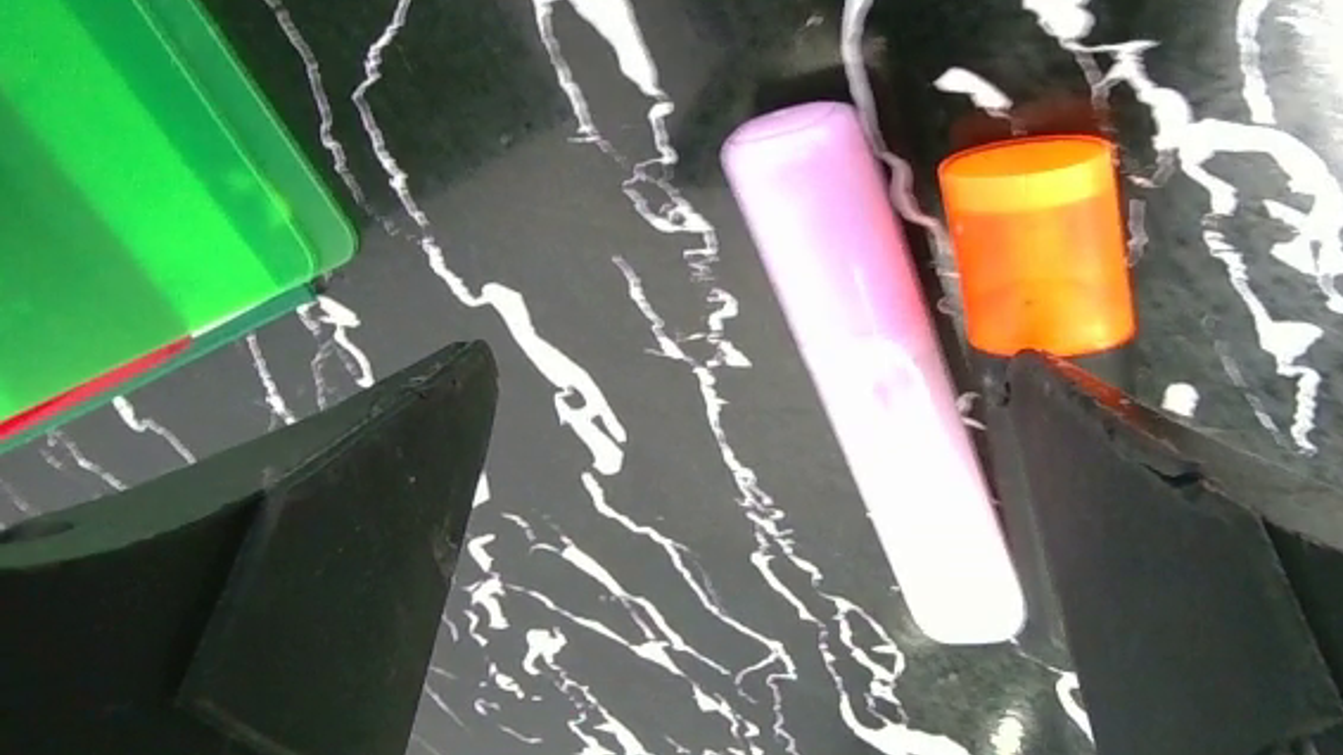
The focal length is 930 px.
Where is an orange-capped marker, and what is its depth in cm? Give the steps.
Position in the image: (1035, 221)
Edge pixels: (960, 259), (1122, 238)
Size in the image = sqrt((1122 - 960)^2 + (259 - 238)^2) = 163 px
True size: about 2.5 cm
Distance = focal length * true size / size in the image = 930 * 2.5 / 163 = 14.3 cm
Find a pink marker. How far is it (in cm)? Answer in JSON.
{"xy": [803, 174], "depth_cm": 14.6}
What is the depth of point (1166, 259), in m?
0.15
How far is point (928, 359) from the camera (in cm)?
16.1
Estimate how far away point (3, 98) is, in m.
0.21
